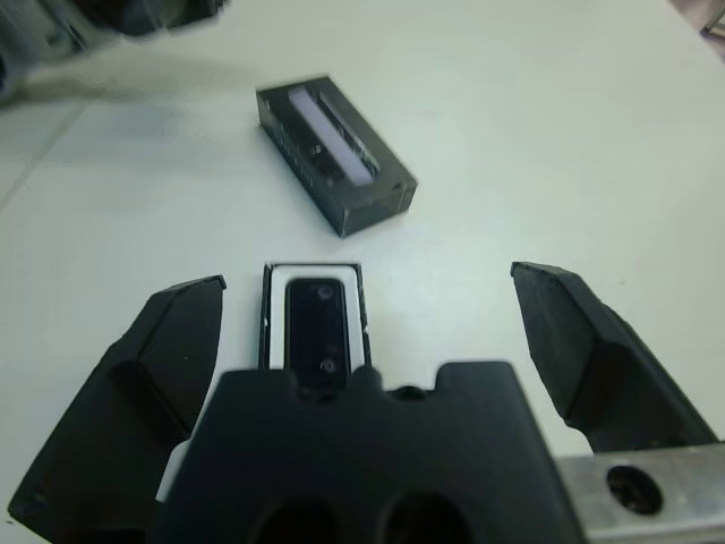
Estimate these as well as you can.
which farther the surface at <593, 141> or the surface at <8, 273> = The surface at <593, 141>.
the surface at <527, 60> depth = 36.9cm.
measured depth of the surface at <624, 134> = 34.0cm.
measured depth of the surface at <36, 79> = 22.6cm.
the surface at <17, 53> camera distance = 18.7cm.
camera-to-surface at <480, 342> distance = 20.0cm.
